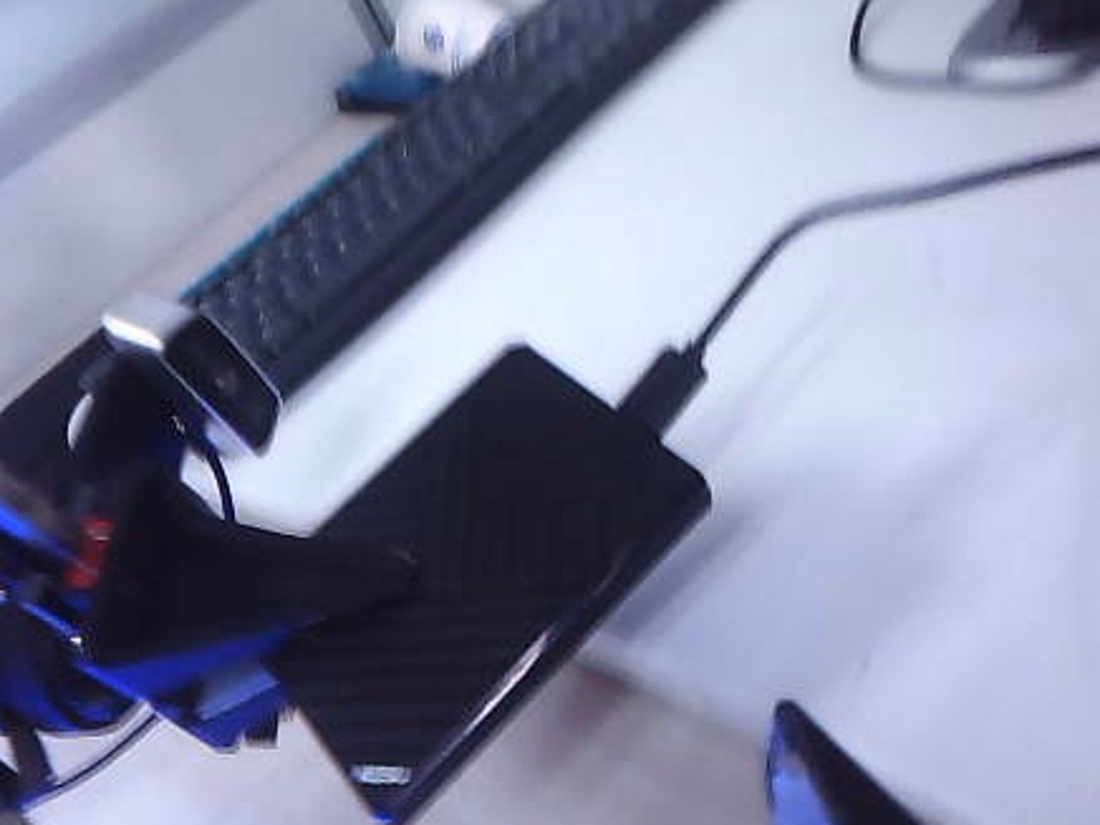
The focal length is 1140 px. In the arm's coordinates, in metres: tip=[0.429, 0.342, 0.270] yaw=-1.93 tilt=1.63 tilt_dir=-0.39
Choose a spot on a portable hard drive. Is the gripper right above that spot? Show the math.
Portable hard drive: pixel (503, 561)
Spot straight below the gripper: below the picture
Error right in the picture ≈ -0.032 m
Error up in the picture ≈ 0.167 m
Picture right, in the arm's axes = (cos(yaw), sin(yaw)) = (cos(-1.93), sin(-1.93)) = (-0.352, -0.936)
Picture up, in the arm's axes = (-sin(yaw), cos(yaw)) = (0.936, -0.352)
Move = error right · picture right + error up · picture up = -0.032 · (-0.352, -0.936) + 0.167 · (0.936, -0.352) = (0.168, -0.029) m
Goal = tip + move = (0.429, 0.342) + (0.168, -0.029) = (0.597, 0.313) m
Length of the move = √(0.168² + (-0.029)²) = 0.170 m
Lined up (within 0.02 m)? 0.170 ≥ 0.02, so no
